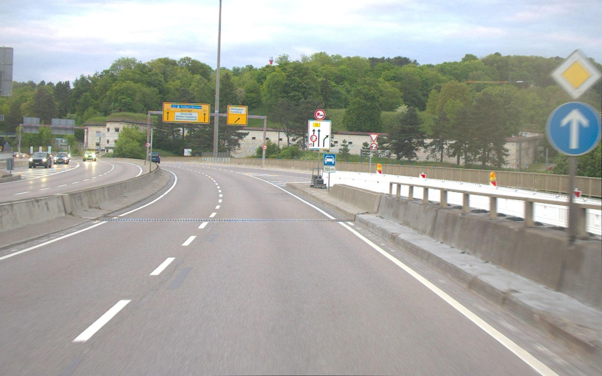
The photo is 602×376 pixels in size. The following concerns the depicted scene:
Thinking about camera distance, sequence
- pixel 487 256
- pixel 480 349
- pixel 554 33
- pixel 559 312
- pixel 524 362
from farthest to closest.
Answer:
pixel 487 256 → pixel 554 33 → pixel 559 312 → pixel 480 349 → pixel 524 362

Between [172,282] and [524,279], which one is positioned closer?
[524,279]

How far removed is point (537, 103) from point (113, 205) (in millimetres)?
27009

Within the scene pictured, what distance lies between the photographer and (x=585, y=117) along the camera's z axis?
463 inches

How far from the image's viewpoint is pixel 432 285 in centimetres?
1436

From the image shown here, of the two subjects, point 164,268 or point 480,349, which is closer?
point 480,349

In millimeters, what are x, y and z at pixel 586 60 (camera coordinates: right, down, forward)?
(3148, -1345, 11750)

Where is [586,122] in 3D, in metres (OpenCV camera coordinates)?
(3.15, -0.68, 11.76)

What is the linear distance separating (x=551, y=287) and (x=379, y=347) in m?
3.94

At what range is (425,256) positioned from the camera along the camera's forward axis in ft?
61.3

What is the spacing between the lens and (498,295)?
39.9 feet

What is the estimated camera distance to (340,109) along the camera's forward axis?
58.6 metres

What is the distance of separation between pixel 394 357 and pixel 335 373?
2.99 ft

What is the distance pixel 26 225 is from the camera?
79.8 feet

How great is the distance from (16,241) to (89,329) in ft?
36.5

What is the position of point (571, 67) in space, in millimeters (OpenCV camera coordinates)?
(2984, -1269, 11778)

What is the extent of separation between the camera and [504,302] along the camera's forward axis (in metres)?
12.0

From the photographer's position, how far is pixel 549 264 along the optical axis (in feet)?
42.1

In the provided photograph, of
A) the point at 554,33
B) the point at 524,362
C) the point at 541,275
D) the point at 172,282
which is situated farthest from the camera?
the point at 172,282

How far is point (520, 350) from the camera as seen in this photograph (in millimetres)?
9248

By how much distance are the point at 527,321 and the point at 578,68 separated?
114 inches

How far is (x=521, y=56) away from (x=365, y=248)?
31.4ft

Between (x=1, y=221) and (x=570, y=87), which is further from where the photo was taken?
(x=1, y=221)
